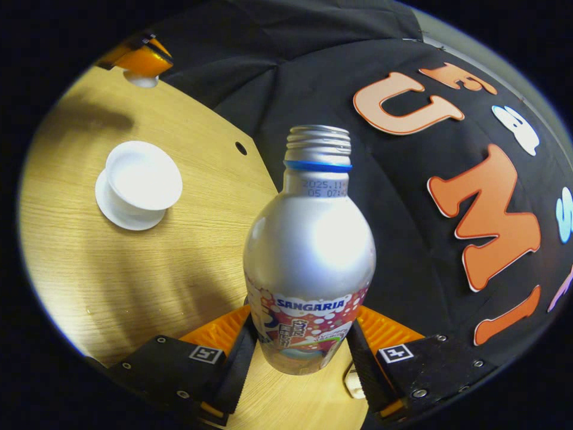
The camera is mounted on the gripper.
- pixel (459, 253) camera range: 29 cm
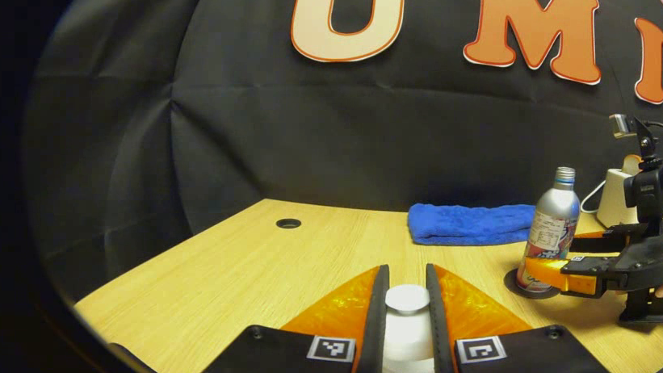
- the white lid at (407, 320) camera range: 10 cm
